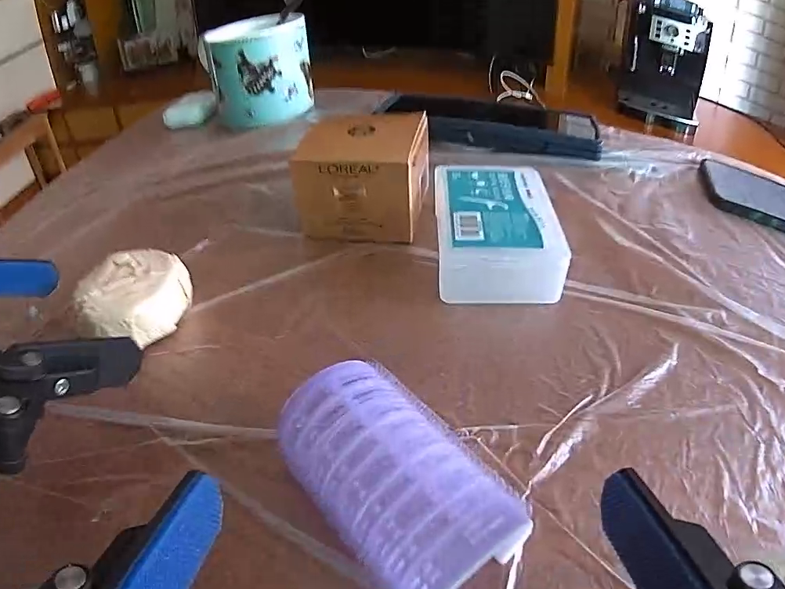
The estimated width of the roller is 4.3 cm.
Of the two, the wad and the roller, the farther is the wad.
